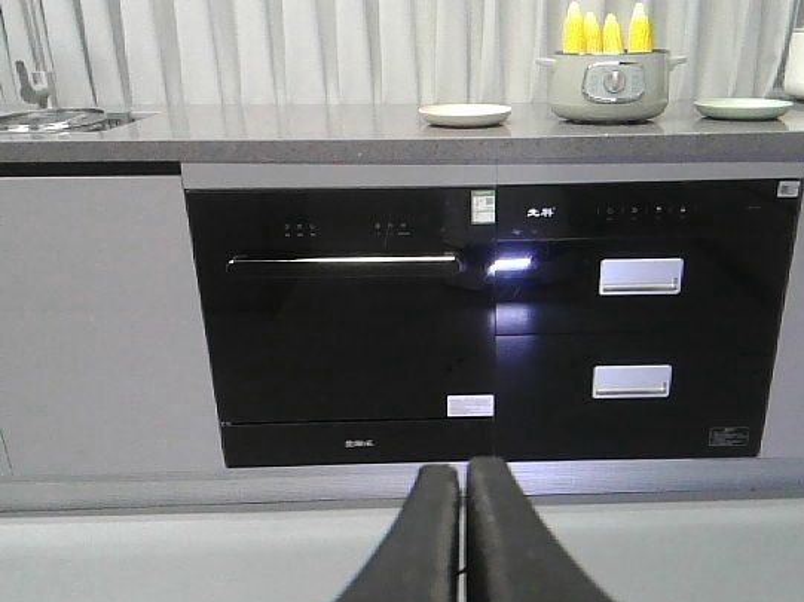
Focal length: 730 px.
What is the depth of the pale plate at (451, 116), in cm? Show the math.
Actual size: about 17.6 cm
Edge pixels: (421, 116), (509, 116)
Size in the image = 509 - 421 = 88 px
Depth = focal length * actual size / size in the image = 730 * 17.6 / 88 = 146.0 cm
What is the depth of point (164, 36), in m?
1.853
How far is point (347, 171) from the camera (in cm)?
136.9
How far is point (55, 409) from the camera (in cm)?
154.4
